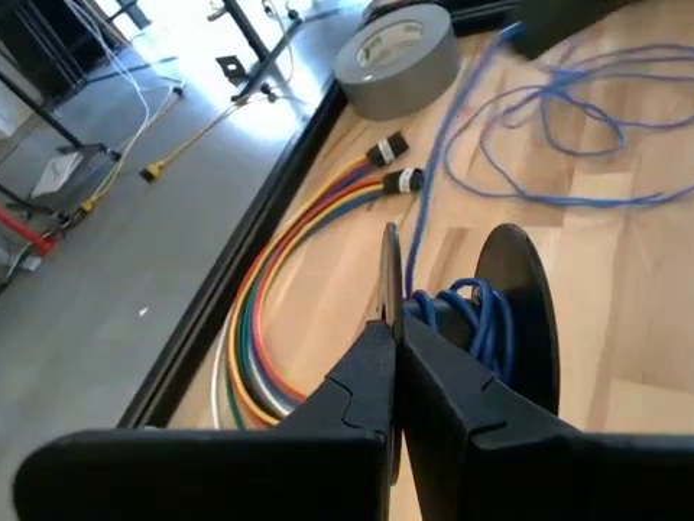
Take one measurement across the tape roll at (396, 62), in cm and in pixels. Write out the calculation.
Actual size ≈ 12.5 cm
Edges: (345, 90), (453, 36)
Size in pixels = √((453 - 345)² + (90 - 36)²) = 121 px
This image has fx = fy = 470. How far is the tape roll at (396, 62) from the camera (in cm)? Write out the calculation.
Distance from the camera = focal length × actual size / size in pixels = 470 × 12.5 / 121 = 48.6 cm
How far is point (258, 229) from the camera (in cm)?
47.9
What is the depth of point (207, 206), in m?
2.19
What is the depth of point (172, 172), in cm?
258.2
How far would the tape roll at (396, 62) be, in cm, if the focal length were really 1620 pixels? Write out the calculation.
Distance from the camera = focal length × actual size / size in pixels = 1620 × 12.5 / 121 = 167.4 cm
